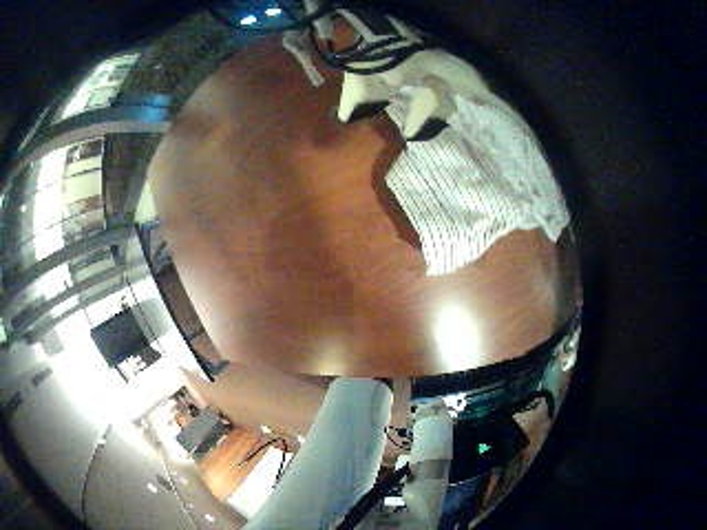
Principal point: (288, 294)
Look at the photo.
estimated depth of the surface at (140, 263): 58.3 cm
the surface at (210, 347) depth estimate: 228.8 cm
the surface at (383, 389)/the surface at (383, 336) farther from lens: the surface at (383, 389)
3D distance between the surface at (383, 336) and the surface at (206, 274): 33.0 cm
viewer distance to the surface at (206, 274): 31.9 cm
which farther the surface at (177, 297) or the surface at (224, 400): the surface at (224, 400)
